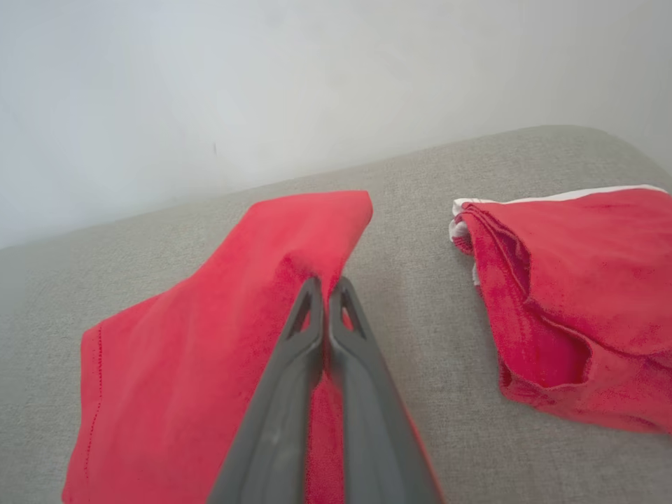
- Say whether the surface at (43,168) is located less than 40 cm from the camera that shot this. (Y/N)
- N.
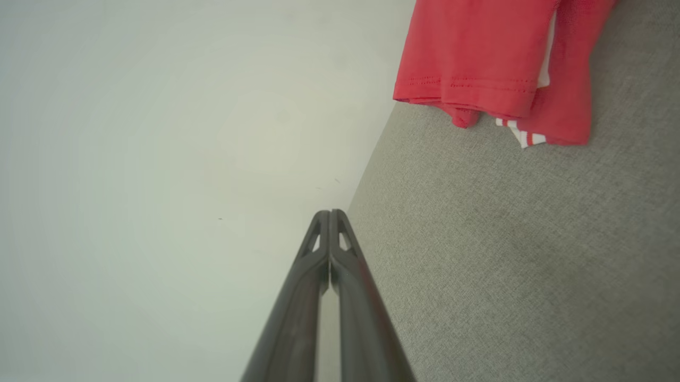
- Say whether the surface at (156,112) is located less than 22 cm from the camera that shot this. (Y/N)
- N.
